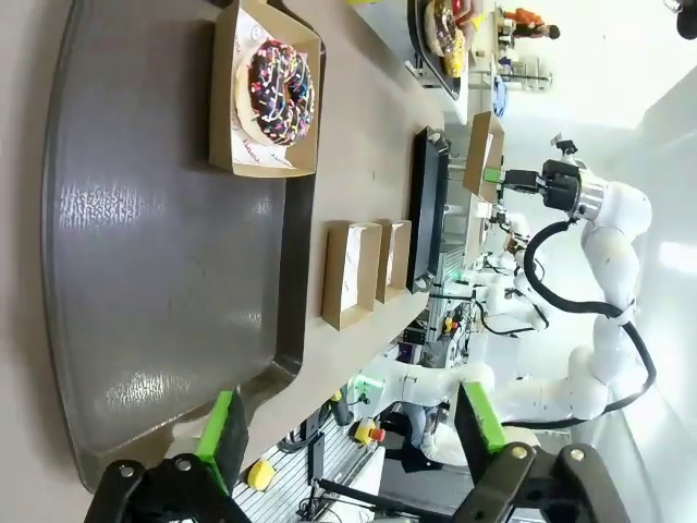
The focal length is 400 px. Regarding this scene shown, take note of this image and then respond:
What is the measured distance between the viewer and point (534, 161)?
4040mm

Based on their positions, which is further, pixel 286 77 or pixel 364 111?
pixel 364 111

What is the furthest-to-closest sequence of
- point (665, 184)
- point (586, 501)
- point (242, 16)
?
point (665, 184)
point (242, 16)
point (586, 501)

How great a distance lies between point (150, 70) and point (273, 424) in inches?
15.82

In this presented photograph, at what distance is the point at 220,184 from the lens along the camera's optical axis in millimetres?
313

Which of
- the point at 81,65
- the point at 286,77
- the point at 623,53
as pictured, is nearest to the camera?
the point at 81,65

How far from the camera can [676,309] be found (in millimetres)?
2411

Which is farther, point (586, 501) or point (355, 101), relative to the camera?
point (355, 101)

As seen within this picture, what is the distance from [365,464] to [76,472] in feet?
3.827

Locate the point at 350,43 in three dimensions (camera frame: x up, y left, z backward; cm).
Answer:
(31.5, -0.4, -49.4)

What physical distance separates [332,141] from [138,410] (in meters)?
0.383

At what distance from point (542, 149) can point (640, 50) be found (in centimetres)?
179.3

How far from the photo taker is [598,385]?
0.689 m

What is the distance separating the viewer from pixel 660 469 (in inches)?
79.01

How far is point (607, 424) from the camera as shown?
3299 millimetres

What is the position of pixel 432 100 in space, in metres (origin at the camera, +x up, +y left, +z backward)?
(0.434, -0.223, -0.953)

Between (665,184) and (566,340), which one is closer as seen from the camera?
(665,184)

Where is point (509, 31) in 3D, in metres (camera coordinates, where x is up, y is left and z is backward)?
(2.608, -1.786, -3.557)

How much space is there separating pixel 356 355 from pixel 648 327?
3.593m

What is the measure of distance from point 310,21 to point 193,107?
0.222 m

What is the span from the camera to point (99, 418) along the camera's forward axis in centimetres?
22.3

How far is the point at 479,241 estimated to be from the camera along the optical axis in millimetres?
2623

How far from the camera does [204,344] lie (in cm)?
32.0
